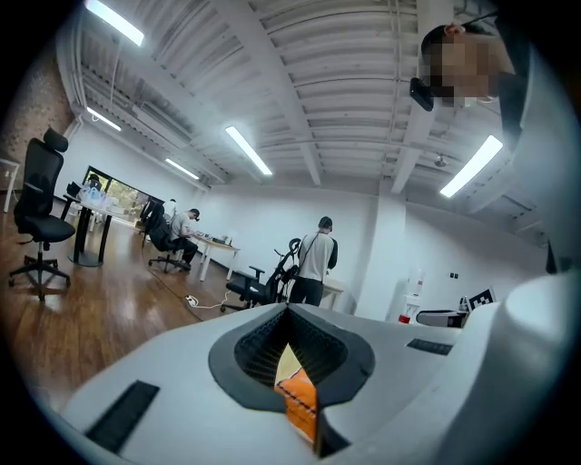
point (361, 271) camera depth: 2.2 m
point (245, 213) camera depth: 3.5 m
point (406, 266) camera depth: 1.9 m
point (206, 222) camera depth: 4.1 m
point (270, 153) camera depth: 2.7 m
point (382, 162) camera depth: 1.9 m
point (162, 234) observed depth: 1.6 m
range point (245, 213) to point (162, 234): 2.1 m
